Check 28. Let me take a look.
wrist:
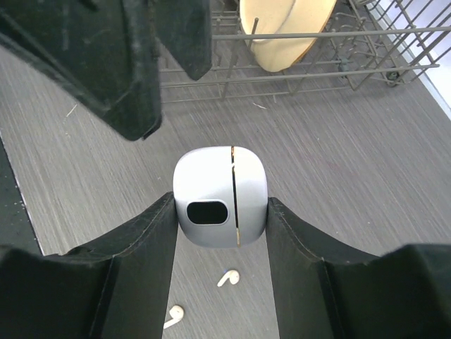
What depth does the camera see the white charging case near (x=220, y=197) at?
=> Approximately 4.8 inches
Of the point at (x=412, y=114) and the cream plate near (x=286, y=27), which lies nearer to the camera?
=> The cream plate near (x=286, y=27)
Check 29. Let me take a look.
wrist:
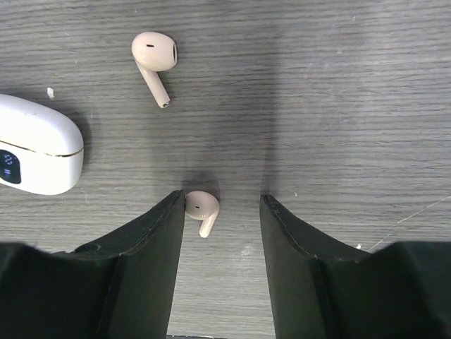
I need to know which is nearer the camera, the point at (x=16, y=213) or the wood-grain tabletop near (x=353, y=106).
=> The wood-grain tabletop near (x=353, y=106)
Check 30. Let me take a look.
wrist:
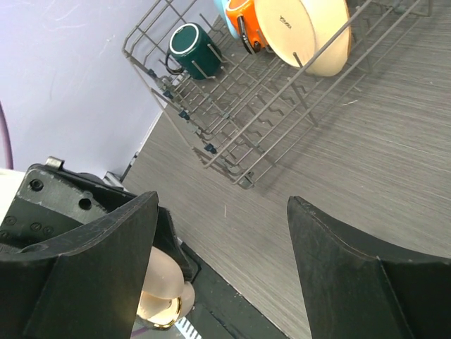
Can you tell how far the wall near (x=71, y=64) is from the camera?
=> Approximately 23.0 inches
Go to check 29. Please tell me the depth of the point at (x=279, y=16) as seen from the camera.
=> Approximately 4.3 inches
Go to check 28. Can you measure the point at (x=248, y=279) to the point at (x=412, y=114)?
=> Approximately 16.5 inches
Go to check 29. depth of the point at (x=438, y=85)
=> Approximately 4.6 inches
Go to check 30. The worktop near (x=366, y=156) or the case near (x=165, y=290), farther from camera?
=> The worktop
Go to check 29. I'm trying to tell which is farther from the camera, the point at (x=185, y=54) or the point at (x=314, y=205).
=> The point at (x=314, y=205)
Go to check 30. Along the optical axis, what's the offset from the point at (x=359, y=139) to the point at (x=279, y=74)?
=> Approximately 3.5 inches
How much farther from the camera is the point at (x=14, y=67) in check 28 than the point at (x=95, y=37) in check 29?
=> 11.7 inches
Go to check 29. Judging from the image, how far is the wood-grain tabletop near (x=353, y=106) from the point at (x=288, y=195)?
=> Approximately 2.2 inches
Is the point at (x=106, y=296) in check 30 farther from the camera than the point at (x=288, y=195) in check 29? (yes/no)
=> No
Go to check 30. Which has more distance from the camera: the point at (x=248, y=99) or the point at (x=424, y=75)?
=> The point at (x=248, y=99)
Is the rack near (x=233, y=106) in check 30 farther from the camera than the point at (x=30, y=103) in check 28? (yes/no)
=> Yes
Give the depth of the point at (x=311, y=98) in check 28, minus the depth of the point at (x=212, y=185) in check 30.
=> -3.2 inches
